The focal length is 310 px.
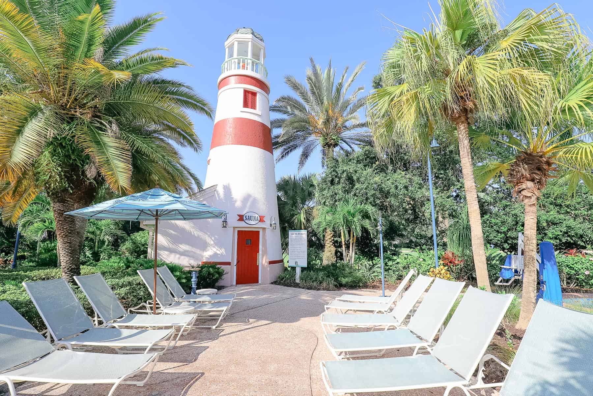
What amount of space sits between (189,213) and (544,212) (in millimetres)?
14955

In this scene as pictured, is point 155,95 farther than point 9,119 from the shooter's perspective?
Yes

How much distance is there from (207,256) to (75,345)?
24.2 ft

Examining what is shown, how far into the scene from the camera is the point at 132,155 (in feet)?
27.6

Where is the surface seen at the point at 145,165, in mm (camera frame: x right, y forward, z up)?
(-4184, 8484, 888)

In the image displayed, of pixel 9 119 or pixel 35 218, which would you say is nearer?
pixel 9 119

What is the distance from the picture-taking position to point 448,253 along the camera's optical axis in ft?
35.9

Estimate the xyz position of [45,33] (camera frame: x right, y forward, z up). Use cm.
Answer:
(-513, 629, 336)

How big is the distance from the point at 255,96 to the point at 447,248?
10.7 metres

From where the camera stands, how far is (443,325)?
4.98 metres

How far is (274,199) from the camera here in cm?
1373

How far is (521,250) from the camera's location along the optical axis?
1060 centimetres

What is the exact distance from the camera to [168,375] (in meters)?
3.80

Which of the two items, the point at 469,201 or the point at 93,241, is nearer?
the point at 469,201

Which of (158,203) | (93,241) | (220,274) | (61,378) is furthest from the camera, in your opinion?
(93,241)

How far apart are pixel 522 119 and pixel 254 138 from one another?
964cm

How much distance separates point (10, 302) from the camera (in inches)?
177

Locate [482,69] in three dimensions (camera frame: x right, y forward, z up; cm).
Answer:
(319, 527, 220)

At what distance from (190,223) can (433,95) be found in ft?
31.5

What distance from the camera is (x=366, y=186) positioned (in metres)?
13.9

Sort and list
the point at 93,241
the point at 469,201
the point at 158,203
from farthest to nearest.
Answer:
1. the point at 93,241
2. the point at 469,201
3. the point at 158,203

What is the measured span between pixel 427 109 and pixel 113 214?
6.71m

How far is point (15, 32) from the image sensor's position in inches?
226
